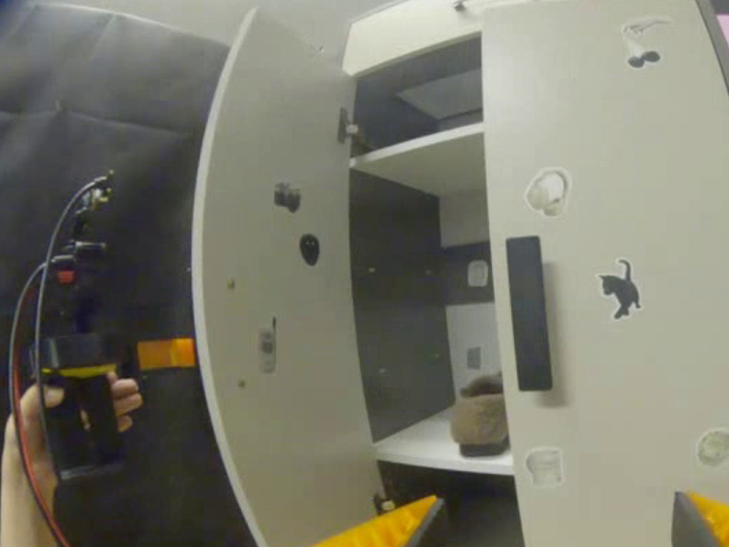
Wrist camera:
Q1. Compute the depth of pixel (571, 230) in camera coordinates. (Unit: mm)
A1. The camera is 360 mm from pixel (571, 230).

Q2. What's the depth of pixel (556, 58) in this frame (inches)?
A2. Looks like 14.9 in.

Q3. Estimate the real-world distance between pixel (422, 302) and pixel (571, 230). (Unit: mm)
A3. About 412 mm apart.

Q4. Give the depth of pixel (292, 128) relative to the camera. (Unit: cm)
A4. Its depth is about 54.1 cm.

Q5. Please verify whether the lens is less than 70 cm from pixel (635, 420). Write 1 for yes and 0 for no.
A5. 1

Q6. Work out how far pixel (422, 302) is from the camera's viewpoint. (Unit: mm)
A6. Looks like 752 mm.

